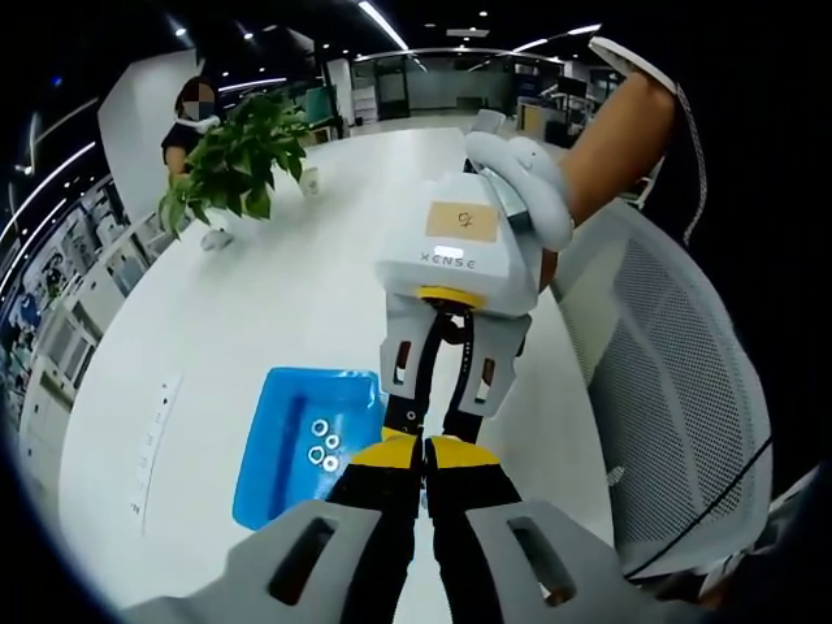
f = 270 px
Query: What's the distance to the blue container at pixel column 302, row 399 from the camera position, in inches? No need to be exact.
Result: 11 inches
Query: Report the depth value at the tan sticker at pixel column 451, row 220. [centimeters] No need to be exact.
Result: 9 centimeters
